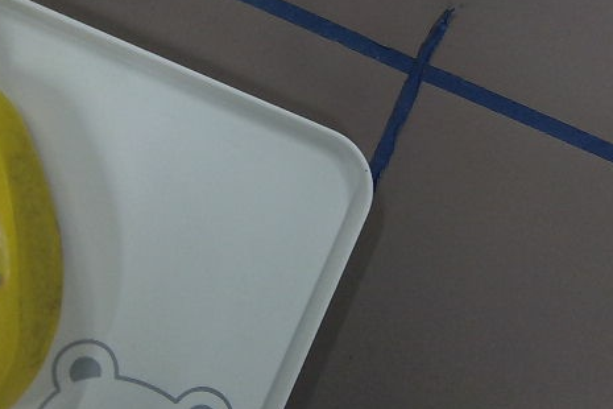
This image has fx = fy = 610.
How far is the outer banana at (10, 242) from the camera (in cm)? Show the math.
Physical span ≈ 15.3 cm
Endpoints: (10, 104), (10, 405)
Span in pixels = 405 − 104 = 301 px
Distance from the camera = focal length × physical span / span in pixels = 610 × 15.3 / 301 = 31.0 cm
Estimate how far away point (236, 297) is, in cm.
33.8
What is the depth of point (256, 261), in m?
0.339
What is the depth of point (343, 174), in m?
0.342
